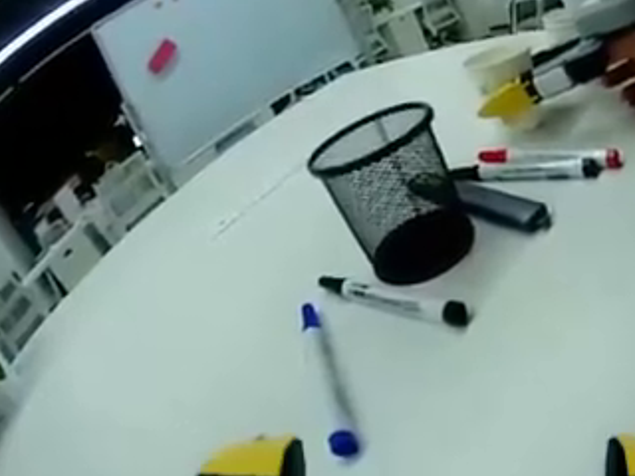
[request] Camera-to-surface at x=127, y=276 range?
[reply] Around 29.2 inches.
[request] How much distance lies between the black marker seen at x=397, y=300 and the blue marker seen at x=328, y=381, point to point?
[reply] ~2.7 inches
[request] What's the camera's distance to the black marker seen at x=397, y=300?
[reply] Close to 10.1 inches.
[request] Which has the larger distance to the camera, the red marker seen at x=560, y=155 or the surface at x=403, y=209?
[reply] The red marker seen at x=560, y=155, by depth.
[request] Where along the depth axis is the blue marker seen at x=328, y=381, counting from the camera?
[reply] Roughly 9.2 inches from the viewpoint.
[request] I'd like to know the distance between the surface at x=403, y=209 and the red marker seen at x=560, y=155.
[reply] Approximately 6.0 inches.
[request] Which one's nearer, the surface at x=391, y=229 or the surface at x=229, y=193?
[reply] Looks like the surface at x=391, y=229.
